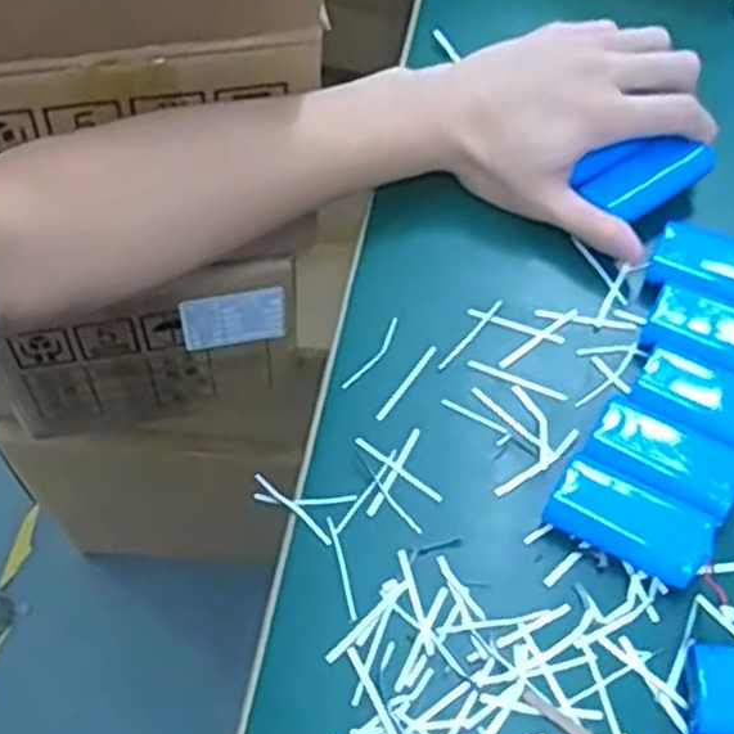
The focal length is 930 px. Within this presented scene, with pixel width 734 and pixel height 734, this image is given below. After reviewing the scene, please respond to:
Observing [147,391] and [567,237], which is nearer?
[567,237]

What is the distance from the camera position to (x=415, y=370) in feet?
1.53

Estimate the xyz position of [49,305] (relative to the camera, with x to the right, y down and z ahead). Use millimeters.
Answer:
(-147, -28, 430)

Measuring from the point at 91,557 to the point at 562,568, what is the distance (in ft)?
2.77

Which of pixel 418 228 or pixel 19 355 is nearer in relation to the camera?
pixel 418 228

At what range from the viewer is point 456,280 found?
1.625ft

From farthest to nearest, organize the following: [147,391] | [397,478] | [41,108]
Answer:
1. [147,391]
2. [41,108]
3. [397,478]

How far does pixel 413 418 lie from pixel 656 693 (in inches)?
6.46

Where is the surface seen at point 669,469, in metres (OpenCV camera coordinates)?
(0.135, 0.046, 0.420)

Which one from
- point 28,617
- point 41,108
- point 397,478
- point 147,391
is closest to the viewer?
point 397,478

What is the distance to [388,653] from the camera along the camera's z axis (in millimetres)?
389

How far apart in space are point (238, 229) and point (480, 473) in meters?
0.17

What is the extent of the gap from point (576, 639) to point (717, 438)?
114 millimetres

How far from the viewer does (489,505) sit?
42.7 cm

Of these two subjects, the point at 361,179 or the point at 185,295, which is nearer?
the point at 361,179

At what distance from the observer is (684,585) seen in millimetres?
398

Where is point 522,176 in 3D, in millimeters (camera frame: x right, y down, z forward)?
(79, -97, 494)

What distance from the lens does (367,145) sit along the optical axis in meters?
0.48

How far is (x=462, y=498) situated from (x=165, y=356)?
29.7 centimetres

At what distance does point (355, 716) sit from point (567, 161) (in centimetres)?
29.5

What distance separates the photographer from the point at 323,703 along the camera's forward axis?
0.38 metres

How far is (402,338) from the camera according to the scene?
0.48m

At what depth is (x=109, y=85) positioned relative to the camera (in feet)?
1.57
